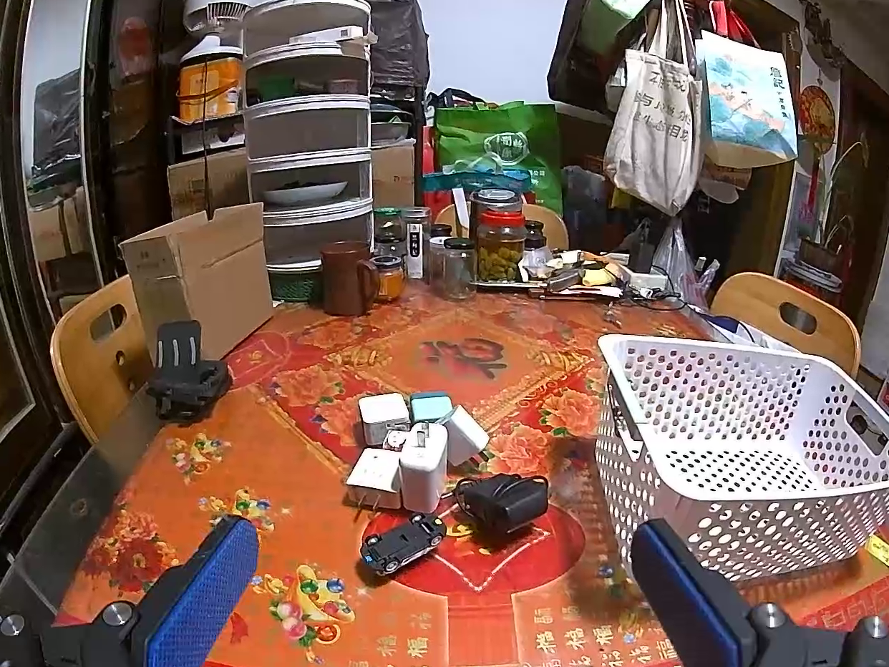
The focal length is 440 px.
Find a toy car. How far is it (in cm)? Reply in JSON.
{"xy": [400, 542], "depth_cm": 35.3}
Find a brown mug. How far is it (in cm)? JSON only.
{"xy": [346, 288], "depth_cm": 80.1}
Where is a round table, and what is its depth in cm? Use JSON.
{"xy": [457, 656], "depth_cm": 29.1}
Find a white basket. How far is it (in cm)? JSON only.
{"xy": [743, 456], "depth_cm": 45.7}
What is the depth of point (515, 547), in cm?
38.6
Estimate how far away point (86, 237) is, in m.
1.142
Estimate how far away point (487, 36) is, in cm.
140.0
